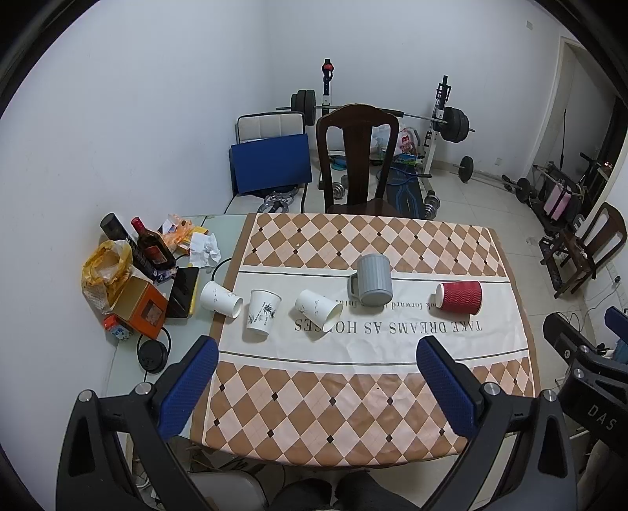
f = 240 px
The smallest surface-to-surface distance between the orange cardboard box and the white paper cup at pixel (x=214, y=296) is 113 mm.
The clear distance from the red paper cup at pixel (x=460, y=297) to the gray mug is 128 mm.
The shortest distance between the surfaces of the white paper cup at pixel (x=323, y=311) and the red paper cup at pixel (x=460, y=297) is 237 mm.
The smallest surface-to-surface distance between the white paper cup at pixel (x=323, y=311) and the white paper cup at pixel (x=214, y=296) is 129 mm.
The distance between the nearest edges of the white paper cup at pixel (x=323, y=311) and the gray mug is 38 mm.
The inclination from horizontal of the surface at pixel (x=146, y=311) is 89°.
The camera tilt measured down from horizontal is 51°.
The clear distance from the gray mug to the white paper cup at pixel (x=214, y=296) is 265 mm.
